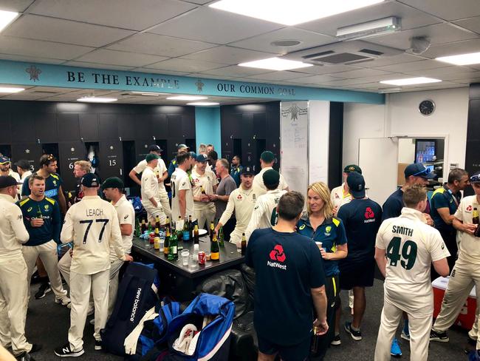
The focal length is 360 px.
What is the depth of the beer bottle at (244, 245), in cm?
360.0
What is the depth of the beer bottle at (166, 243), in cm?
374.3
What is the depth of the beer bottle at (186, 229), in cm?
398.2
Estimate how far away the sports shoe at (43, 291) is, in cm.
459.4
